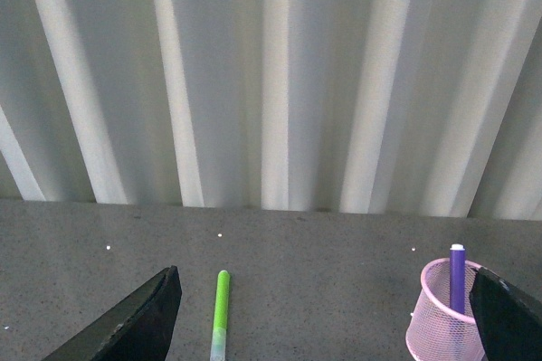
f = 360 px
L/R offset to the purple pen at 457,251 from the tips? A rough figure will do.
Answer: 17 centimeters right
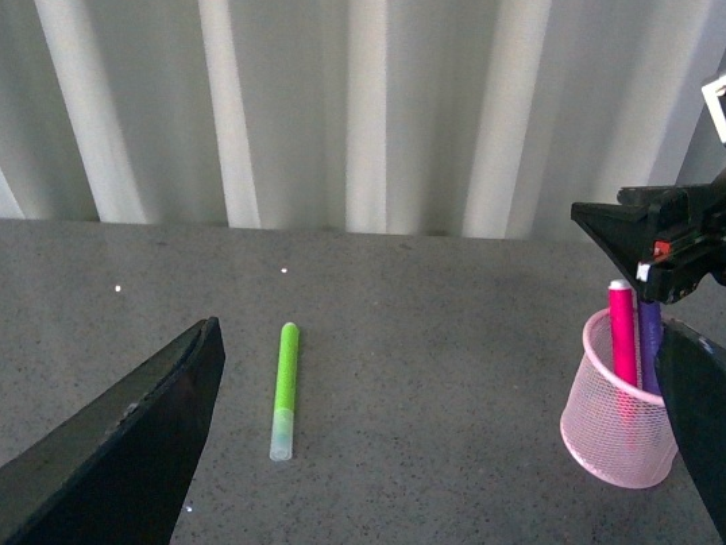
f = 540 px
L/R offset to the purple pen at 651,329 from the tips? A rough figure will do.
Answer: 17 centimeters right
